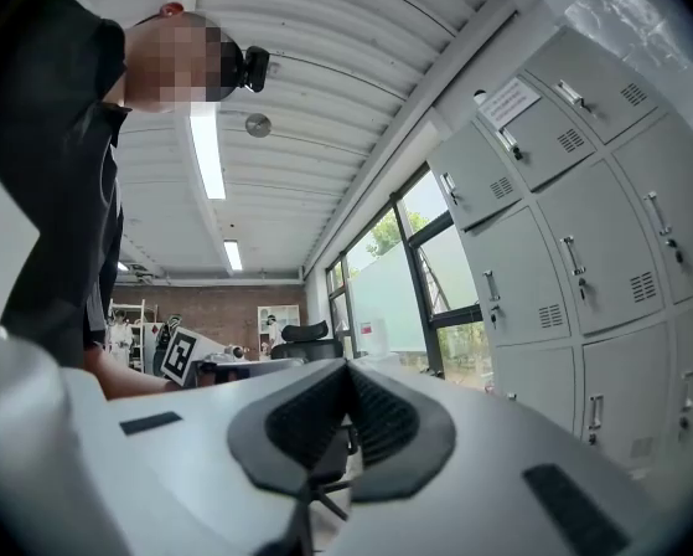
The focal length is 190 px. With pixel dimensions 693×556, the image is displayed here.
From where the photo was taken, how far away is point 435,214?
1656 millimetres

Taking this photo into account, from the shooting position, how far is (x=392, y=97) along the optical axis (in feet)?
4.07

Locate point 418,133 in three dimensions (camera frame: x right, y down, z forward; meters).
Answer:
(0.631, -1.280, 1.343)

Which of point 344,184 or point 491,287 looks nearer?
point 491,287

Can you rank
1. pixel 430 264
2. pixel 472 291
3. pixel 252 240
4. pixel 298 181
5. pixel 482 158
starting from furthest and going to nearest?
pixel 252 240
pixel 298 181
pixel 430 264
pixel 472 291
pixel 482 158

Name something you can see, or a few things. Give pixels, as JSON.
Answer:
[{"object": "lockers", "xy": [584, 241]}]

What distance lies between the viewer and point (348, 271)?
3.50 meters

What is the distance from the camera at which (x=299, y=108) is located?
49.85 inches

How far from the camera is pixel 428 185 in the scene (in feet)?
5.60

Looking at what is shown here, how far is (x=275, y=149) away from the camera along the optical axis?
1.63 metres

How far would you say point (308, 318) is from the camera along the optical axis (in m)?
4.80

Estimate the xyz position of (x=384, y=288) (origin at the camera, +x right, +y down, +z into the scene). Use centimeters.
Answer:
(50.9, 14.3, 246.4)

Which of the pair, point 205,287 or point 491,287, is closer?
point 491,287

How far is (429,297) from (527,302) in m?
1.35

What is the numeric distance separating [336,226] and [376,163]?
50.63 inches

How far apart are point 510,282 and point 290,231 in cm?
319.7

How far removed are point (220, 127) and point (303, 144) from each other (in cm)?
82.4

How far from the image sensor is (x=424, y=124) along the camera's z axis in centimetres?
125.8
